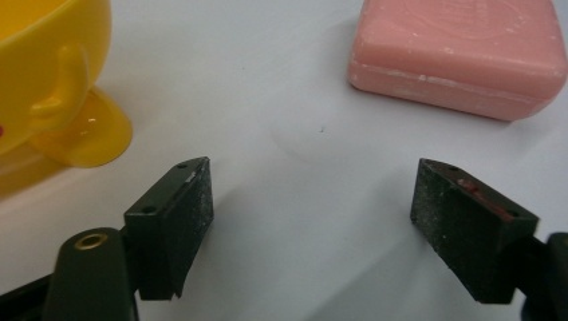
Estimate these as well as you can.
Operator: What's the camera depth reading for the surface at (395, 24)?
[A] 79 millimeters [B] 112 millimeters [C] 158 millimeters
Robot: B
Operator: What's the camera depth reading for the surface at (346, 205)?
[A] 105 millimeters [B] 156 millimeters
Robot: A
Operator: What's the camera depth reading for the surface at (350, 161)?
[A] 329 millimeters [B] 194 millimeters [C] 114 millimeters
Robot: C
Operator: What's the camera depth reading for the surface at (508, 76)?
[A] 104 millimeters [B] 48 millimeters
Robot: A
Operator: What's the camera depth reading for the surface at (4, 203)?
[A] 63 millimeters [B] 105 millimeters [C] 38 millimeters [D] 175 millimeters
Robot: B
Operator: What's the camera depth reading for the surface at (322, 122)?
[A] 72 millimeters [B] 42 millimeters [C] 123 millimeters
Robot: C
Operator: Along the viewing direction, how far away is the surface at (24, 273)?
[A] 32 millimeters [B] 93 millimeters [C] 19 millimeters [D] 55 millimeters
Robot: B
